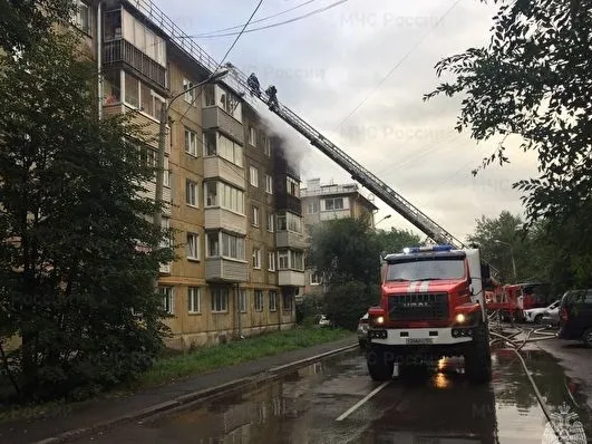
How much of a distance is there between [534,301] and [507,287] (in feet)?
19.4

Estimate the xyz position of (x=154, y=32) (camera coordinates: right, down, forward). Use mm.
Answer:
(-6139, -8191, 27197)

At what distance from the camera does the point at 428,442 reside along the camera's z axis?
7.70 meters

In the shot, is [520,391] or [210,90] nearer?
[520,391]

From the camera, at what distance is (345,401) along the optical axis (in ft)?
36.9

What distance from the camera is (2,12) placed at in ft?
25.2

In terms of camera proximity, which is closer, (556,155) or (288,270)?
(556,155)

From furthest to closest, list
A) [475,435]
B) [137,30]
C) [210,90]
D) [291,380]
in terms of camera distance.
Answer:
1. [210,90]
2. [137,30]
3. [291,380]
4. [475,435]

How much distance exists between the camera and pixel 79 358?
11.8 m

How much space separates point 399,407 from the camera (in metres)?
10.3

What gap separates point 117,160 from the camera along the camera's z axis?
40.4 ft

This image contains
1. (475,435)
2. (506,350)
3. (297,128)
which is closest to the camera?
(475,435)

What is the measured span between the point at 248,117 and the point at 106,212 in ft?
89.5

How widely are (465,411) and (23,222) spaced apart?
840 centimetres

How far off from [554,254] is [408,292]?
25.1ft

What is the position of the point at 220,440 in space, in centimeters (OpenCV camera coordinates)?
(-101, 290, 835)

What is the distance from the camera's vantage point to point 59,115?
11.9 meters

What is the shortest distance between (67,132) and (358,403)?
24.0ft

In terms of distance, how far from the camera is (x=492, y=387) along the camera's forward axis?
12365 mm

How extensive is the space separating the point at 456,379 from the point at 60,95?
10.1 meters

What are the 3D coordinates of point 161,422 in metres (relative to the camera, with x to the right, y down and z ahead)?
(-2.13, 3.16, 9.91)

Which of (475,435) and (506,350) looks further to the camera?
(506,350)

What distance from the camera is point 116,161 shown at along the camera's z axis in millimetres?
12316
